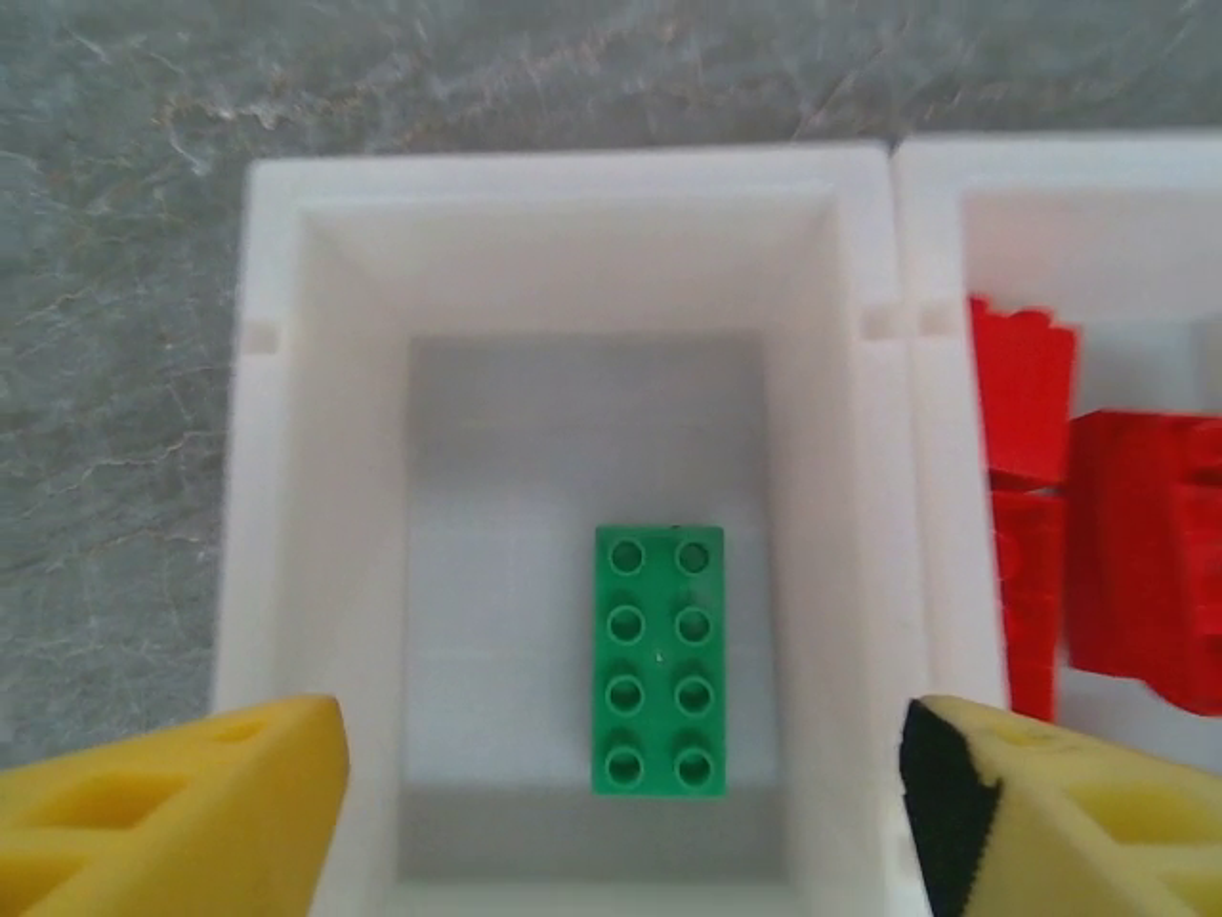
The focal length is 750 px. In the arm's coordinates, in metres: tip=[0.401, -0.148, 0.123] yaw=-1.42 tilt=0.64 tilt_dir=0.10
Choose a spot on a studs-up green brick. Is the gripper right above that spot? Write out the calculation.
Studs-up green brick: at (659, 574)
Going straight down, the gripper lands at: (604, 675)
Gap right in the picture ≈ 0.014 m
Gap up in the picture ≈ 0.023 m
Picture right, in the arm's axes = (cos(yaw), sin(yaw)) = (cos(-1.42), sin(-1.42)) = (0.150, -0.989)
Picture up, in the arm's axes = (-sin(yaw), cos(yaw)) = (0.989, 0.150)
Move = gap right · picture right + gap up · picture up = 0.014 · (0.150, -0.989) + 0.023 · (0.989, 0.150) = (0.025, -0.010) m
New position = tip + move = (0.401, -0.148) + (0.025, -0.010) = (0.426, -0.158) m
Length of the move = √(0.025² + (-0.010)²) = 0.027 m
Lined up (within 0.02 m)? 0.027 ≥ 0.02, so no
